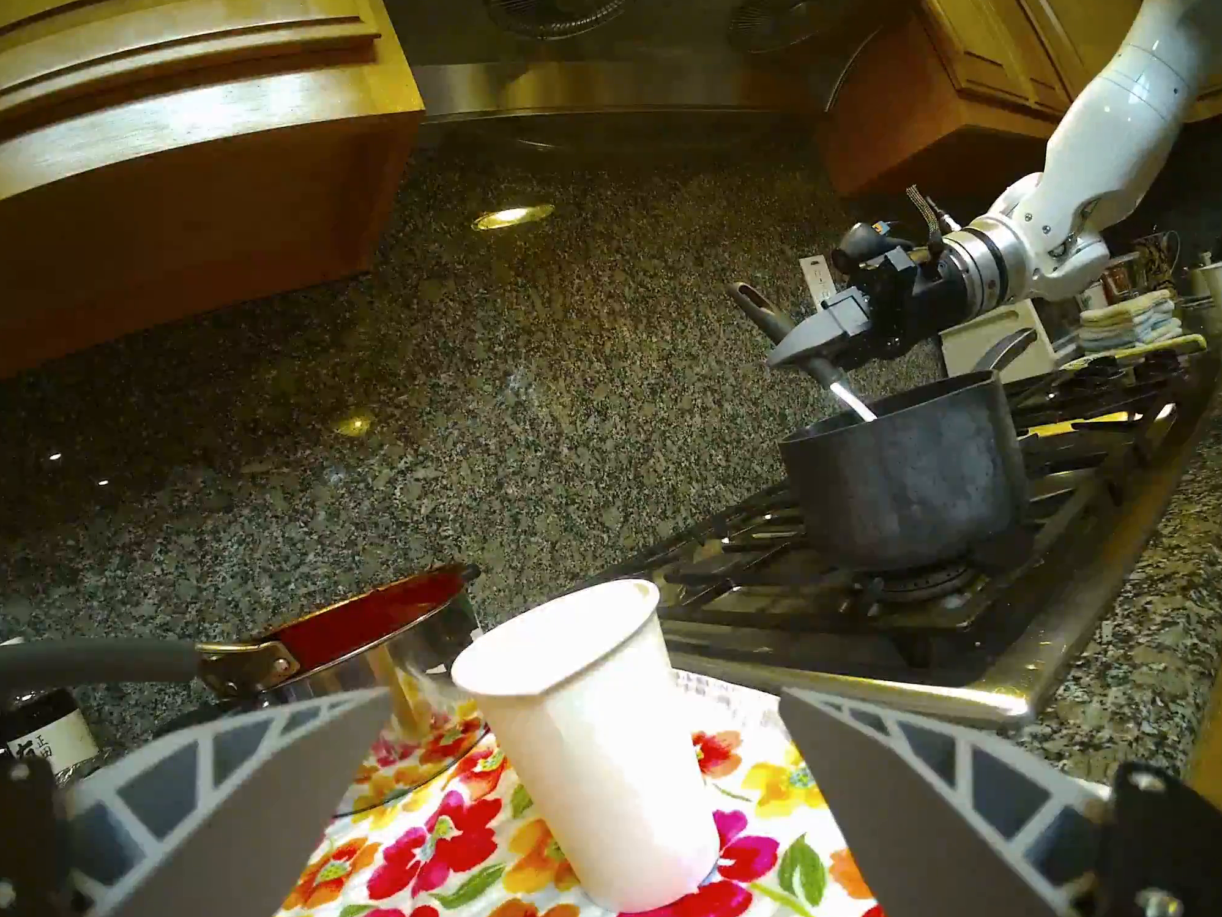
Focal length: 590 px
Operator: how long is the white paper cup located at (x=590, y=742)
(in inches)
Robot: 5.0
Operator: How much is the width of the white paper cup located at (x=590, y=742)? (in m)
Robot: 0.067
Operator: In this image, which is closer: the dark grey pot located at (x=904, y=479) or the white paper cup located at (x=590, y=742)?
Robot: white paper cup
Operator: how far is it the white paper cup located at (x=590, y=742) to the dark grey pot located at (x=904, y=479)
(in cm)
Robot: 25.0
